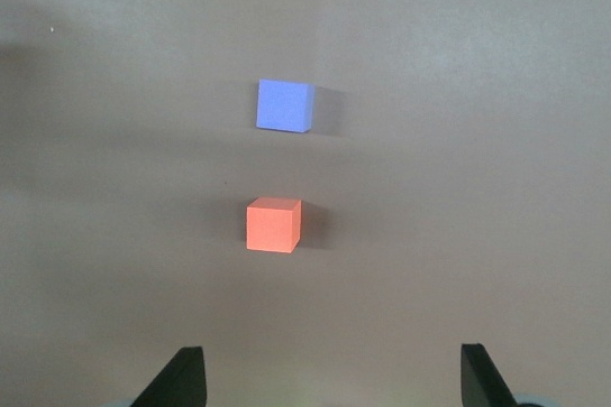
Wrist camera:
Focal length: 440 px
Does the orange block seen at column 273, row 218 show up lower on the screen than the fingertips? no
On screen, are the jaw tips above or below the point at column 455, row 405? above
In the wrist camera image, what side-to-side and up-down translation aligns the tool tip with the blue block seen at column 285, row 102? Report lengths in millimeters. 81 mm left and 130 mm up
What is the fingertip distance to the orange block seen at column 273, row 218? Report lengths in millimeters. 436 mm
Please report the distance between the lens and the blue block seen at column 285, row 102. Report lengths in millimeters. 545 mm
